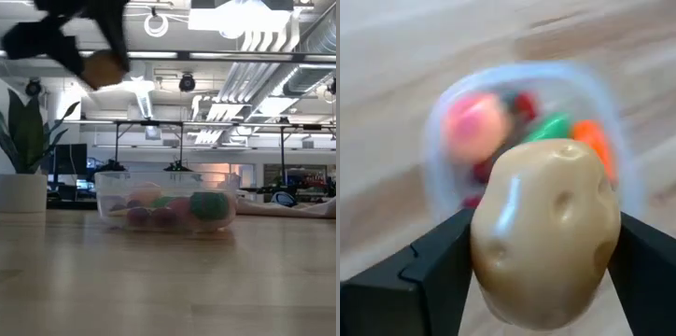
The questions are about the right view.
Operator: For alignment with the beige potato located at (x=544, y=229), what lateral step should the arm take? Reply in plain English.
Robot: 0.3 cm to the left, roughly.
